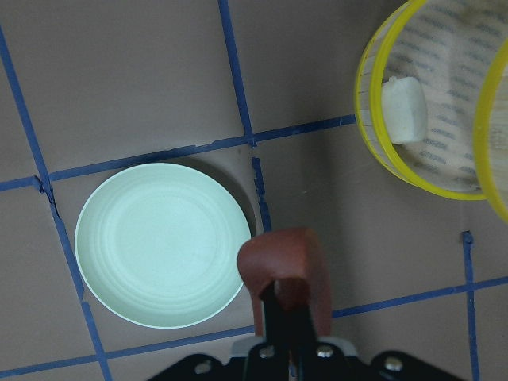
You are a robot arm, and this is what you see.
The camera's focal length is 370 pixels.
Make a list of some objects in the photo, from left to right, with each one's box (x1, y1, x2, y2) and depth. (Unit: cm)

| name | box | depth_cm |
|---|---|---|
| white plate | [75, 164, 251, 329] | 43.9 |
| yellow rimmed basket | [355, 0, 508, 200] | 37.9 |
| white block | [382, 77, 428, 144] | 34.8 |

